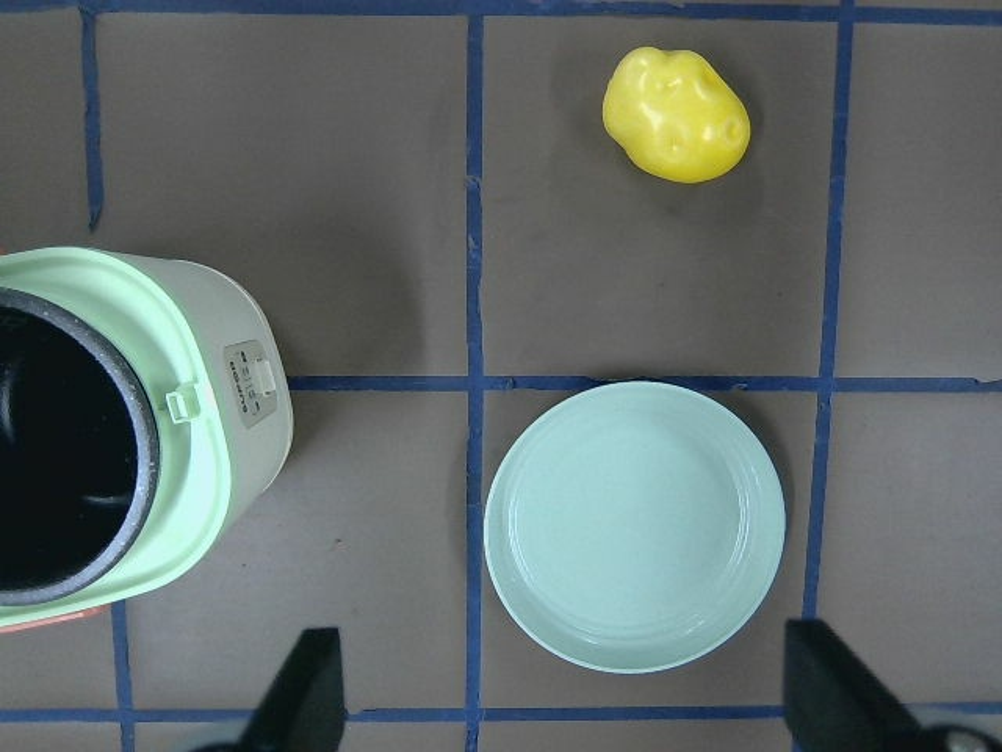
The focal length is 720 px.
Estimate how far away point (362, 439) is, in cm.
49.5
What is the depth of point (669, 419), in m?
0.484
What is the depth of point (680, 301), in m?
0.488
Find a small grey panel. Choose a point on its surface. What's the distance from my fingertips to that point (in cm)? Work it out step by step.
Where the fingertips would meet: at (559, 643), depth ≈ 16.0 cm
Small grey panel: at (245, 386), depth ≈ 38.2 cm
Forward = object depth − fingertip depth = 38.2 − 16.0 = 22.2 cm
Right of the fingertips ≈ -15.1 cm
Down from the fingertips ≈ -5.2 cm
Total distance = √(forward² + right² + down²) = √(22.2² + (-15.1)² + (-5.2)²) = 27.3 cm
